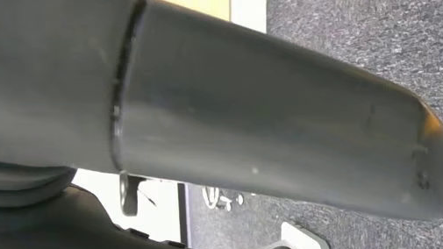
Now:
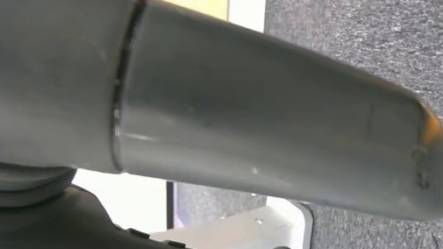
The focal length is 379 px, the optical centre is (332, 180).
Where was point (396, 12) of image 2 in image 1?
[395, 35]
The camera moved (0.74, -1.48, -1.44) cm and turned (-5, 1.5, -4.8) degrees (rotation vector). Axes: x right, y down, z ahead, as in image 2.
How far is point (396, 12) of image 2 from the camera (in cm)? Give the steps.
Match in image 1: (395, 35)
Lens distortion: small
With the camera's turn undone = (395, 35) rotated by (5, -1.5, 4.8) degrees = (401, 2)
Shift in y = 2 - 12 = -10 px
Pixels from centre = 2 - 180 = -178 px
Depth = (focal length * move down - pixels from centre * move ahead) / shift = (379 * (-1.48) - (-178) * (-1.44)) / (-10) = (-560.92 - 256.32) / (-10) = -817.24 / (-10) = 81.7 cm
